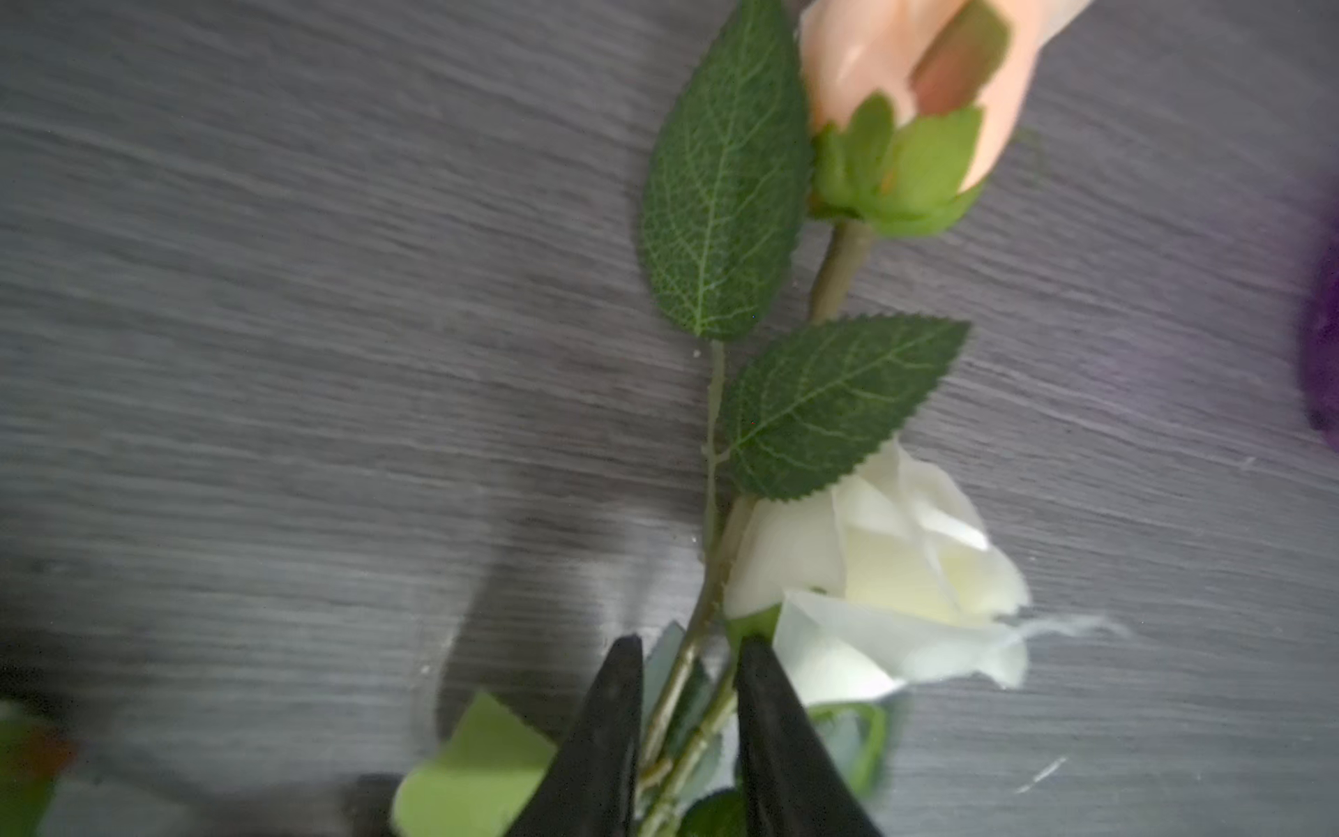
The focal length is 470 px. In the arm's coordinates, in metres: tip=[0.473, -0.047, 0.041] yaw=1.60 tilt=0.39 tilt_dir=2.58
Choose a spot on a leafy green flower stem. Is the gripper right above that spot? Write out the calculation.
Leafy green flower stem: at (853, 234)
Spot straight below the gripper: (659, 600)
Offset right in the picture ≈ 0.035 m
Offset up in the picture ≈ 0.081 m
Picture right, in the arm's axes = (cos(yaw), sin(yaw)) = (cos(1.60), sin(1.60)) = (-0.029, 1.000)
Picture up, in the arm's axes = (-sin(yaw), cos(yaw)) = (-1.000, -0.029)
Move = offset right × picture right + offset up × picture up = 0.035 × (-0.029, 1.000) + 0.081 × (-1.000, -0.029) = (-0.082, 0.033) m
Goal = tip + move = (0.473, -0.047) + (-0.082, 0.033) = (0.391, -0.014) m
Distance to move = √((-0.082)² + 0.033²) = 0.088 m
Lined up (within 0.02 m)? 0.088 ≥ 0.02, so no
